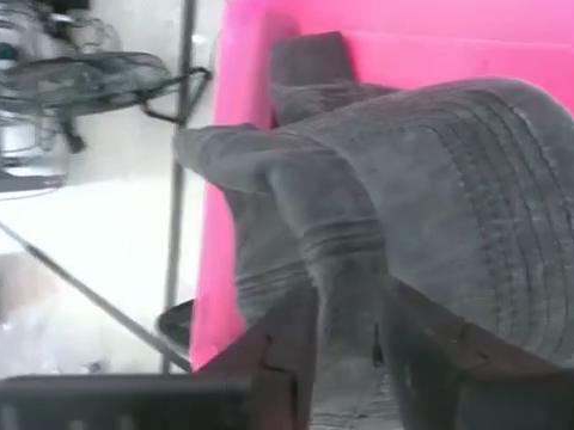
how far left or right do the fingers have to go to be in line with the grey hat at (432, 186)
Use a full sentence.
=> The lateral move that lines the hand up with the grey hat at (432, 186) is 0.034 metres right.
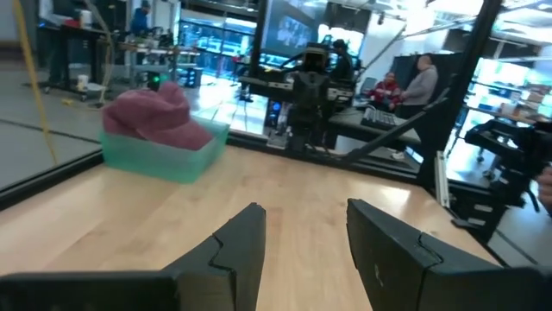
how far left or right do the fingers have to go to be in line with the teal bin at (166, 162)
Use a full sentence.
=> The lateral move that lines the hand up with the teal bin at (166, 162) is 0.211 metres left.
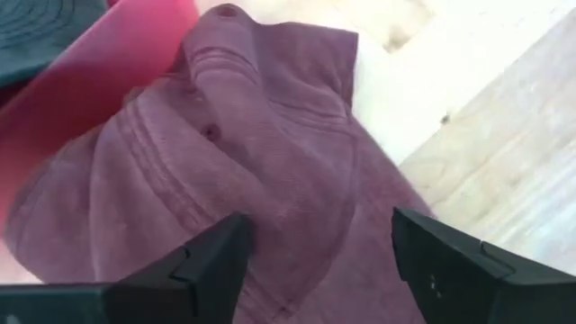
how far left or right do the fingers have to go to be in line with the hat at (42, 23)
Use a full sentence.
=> The lateral move that lines the hand up with the hat at (42, 23) is 0.123 metres left.
